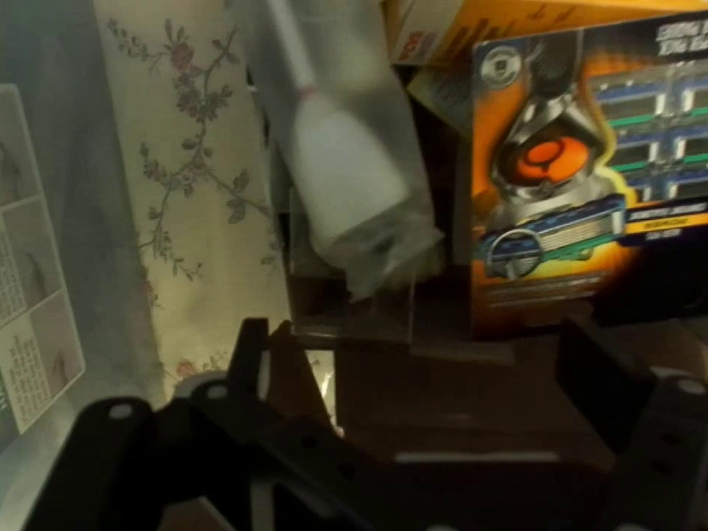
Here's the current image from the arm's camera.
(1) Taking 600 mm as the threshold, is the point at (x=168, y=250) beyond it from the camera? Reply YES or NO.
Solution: NO
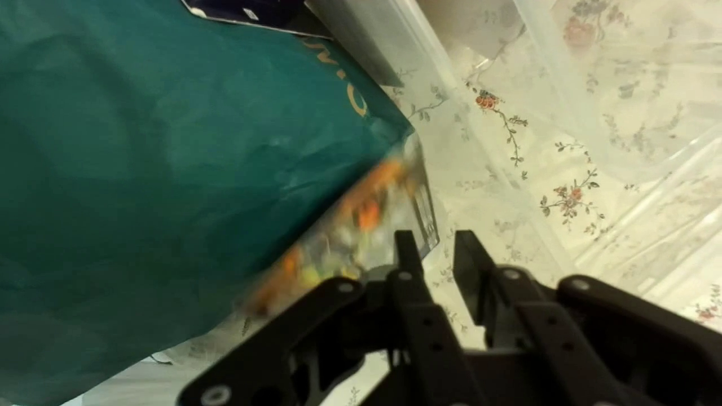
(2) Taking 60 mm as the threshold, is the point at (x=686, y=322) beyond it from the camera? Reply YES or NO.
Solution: YES
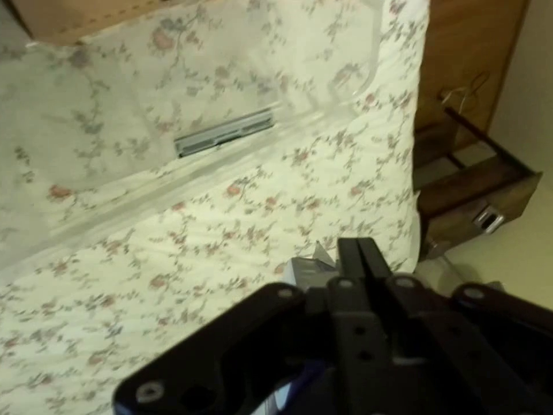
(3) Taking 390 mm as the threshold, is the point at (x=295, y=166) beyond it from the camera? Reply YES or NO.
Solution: YES
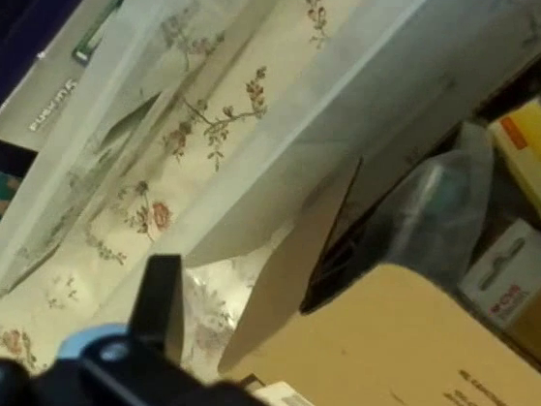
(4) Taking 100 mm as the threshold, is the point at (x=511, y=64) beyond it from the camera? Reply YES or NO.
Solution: YES
